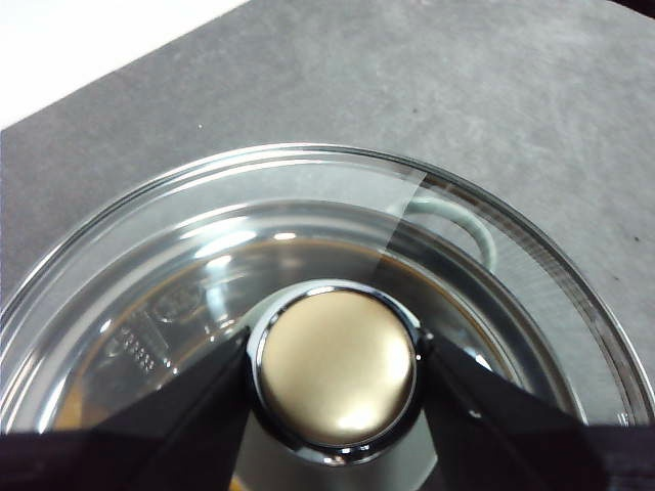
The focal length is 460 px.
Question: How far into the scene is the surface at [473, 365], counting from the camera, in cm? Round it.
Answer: Approx. 10 centimeters

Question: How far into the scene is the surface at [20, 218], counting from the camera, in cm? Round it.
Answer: Approx. 41 centimeters

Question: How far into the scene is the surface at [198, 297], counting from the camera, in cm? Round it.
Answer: Approx. 19 centimeters

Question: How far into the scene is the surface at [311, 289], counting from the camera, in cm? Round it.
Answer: Approx. 12 centimeters

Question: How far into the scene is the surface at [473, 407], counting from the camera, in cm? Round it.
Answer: Approx. 9 centimeters

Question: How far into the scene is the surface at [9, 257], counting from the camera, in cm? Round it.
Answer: Approx. 39 centimeters

